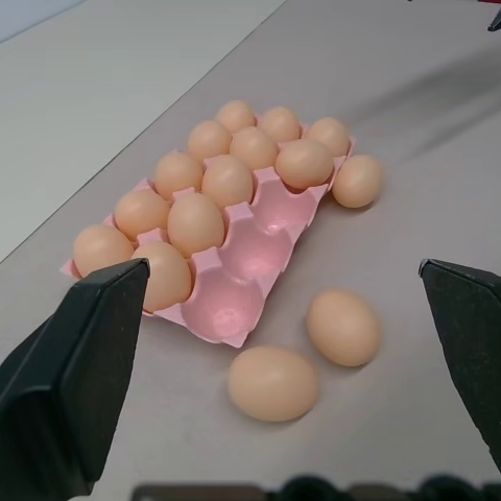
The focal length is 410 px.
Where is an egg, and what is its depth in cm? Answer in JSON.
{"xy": [272, 381], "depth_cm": 20.3}
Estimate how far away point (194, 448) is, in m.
0.21
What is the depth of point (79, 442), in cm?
6.5
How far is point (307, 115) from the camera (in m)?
0.43
